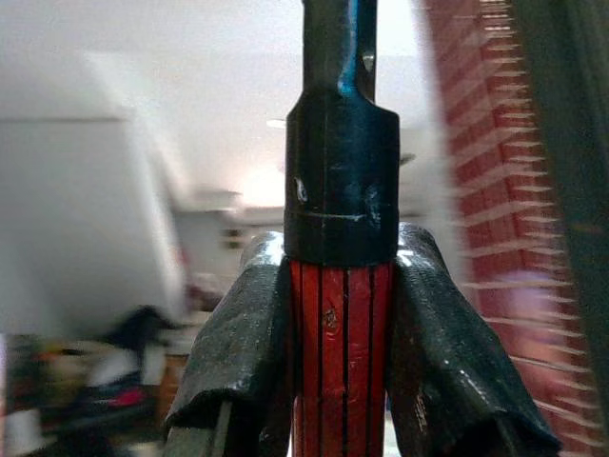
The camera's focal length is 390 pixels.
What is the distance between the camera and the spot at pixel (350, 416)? The camera is 7.6 cm from the spot at pixel (350, 416).
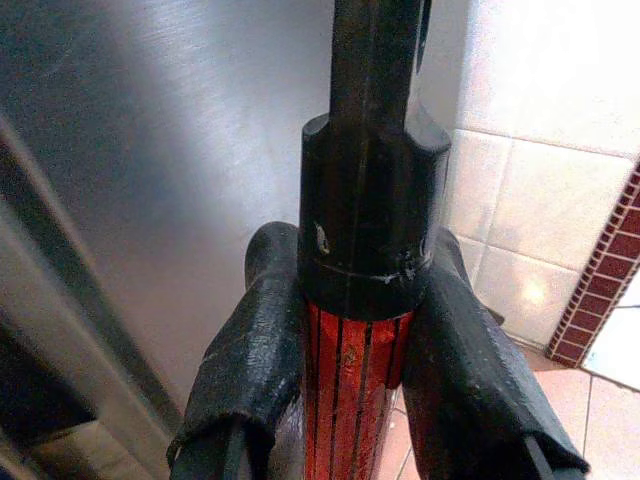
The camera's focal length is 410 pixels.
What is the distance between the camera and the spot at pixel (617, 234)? The camera is 68.5 cm from the spot at pixel (617, 234).
